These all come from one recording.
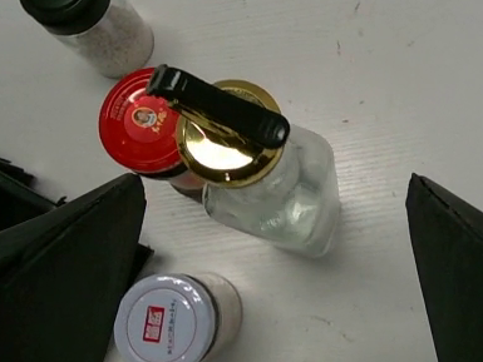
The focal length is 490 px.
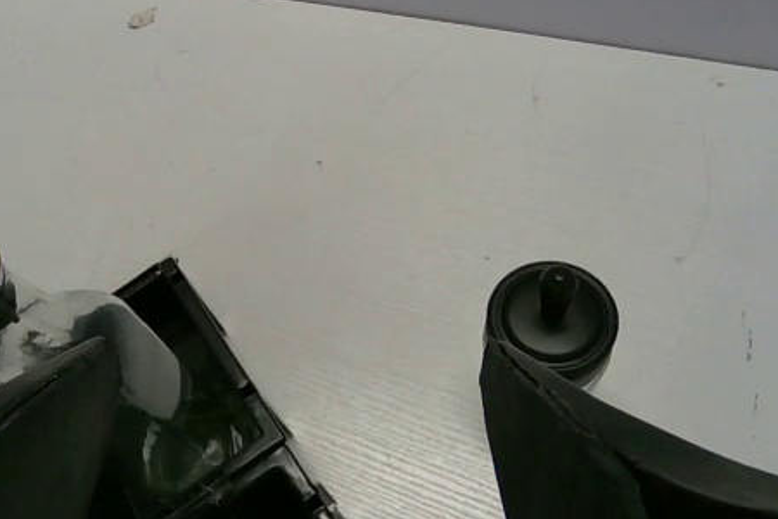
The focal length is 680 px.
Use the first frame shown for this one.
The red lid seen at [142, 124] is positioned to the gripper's left.
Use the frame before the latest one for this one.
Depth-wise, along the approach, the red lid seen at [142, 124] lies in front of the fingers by 11 centimetres.
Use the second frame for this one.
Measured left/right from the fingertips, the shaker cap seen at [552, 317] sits 11 centimetres to the right.
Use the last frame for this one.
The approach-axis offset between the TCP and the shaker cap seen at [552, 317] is 10 centimetres.
